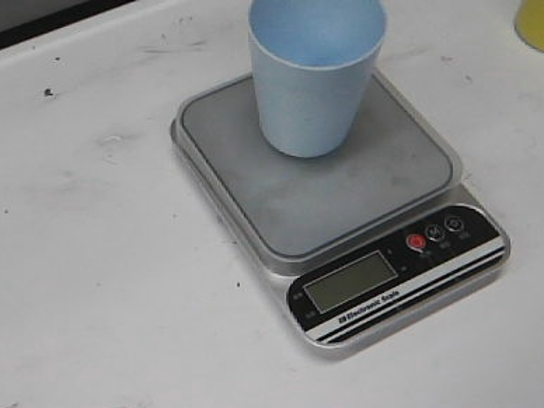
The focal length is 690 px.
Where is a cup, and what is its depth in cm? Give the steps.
Location: (313, 48)
Endpoints: (254, 78), (369, 78)
Size in pixels = 369 − 254 = 115 px
Actual size ≈ 6.3 cm
Distance from the camera = focal length × actual size ÷ size in pixels = 690 × 6.3 ÷ 115 = 37.8 cm
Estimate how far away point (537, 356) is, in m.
0.406
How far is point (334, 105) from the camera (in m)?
0.382
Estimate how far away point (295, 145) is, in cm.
41.7
